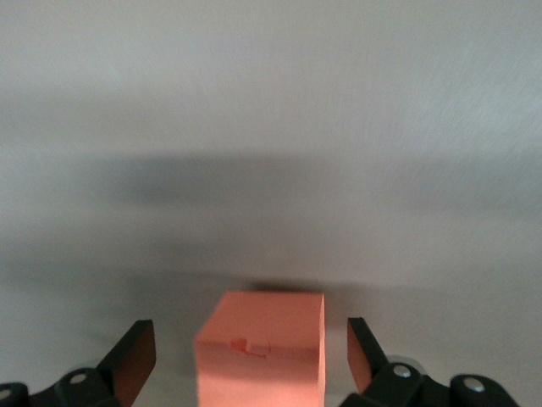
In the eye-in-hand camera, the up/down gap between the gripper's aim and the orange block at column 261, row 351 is 0.001 m down.
